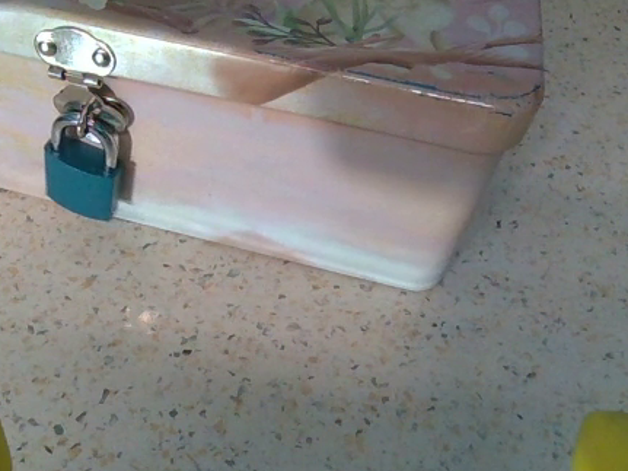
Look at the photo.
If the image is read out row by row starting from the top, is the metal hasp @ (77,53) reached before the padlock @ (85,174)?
Yes.

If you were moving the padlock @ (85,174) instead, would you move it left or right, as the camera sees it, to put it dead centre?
Right.

